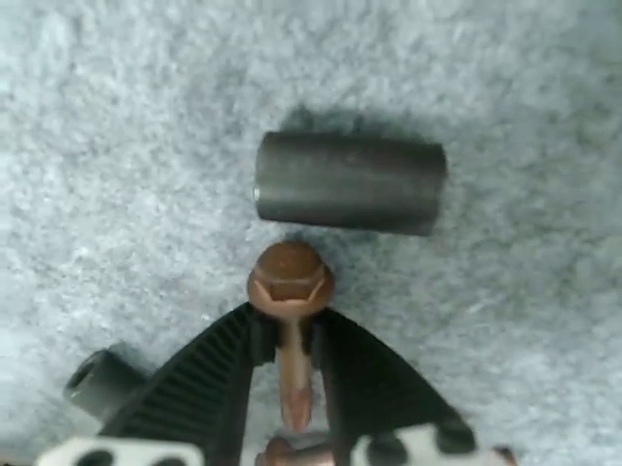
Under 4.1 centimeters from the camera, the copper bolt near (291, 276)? No
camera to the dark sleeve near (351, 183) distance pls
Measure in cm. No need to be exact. 9 centimeters
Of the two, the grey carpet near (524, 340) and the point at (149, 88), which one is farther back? The grey carpet near (524, 340)
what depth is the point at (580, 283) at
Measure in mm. 104 millimeters
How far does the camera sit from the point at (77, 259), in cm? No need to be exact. 13 centimeters
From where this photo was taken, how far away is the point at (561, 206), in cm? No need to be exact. 9 centimeters
